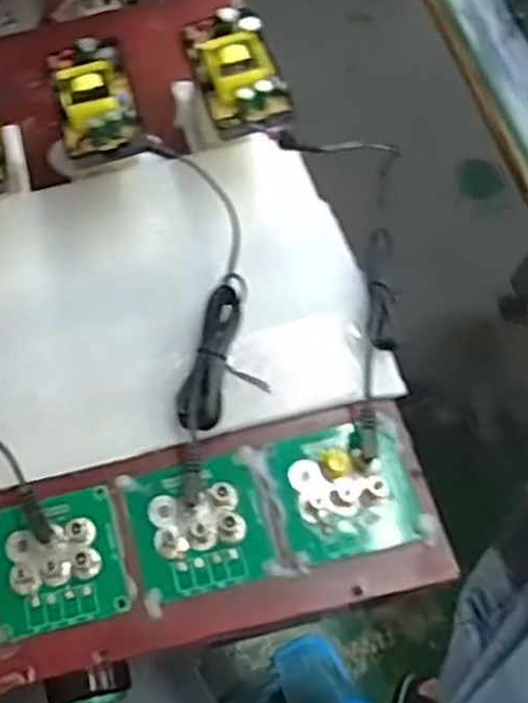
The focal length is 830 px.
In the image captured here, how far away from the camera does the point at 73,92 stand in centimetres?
39.7

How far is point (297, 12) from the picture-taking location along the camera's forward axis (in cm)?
151.3

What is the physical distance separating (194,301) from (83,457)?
0.335 ft

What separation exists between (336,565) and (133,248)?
195 mm

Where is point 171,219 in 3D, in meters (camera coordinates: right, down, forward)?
(-0.054, -0.076, 0.470)

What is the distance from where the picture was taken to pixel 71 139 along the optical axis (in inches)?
15.98

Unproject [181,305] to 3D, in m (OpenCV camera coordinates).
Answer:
(-0.046, -0.026, 0.455)

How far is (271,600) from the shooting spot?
426mm

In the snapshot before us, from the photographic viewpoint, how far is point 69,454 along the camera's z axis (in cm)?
43.5

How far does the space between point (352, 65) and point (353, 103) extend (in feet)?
0.300

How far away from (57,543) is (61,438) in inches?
2.10

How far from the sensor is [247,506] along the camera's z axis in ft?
1.423

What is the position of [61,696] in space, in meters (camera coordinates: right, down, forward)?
(-0.105, 0.174, 0.438)

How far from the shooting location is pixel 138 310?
0.455 m

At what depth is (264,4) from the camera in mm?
1489

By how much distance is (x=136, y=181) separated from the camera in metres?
0.468

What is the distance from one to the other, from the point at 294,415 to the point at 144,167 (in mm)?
163

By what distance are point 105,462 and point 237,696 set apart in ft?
2.342
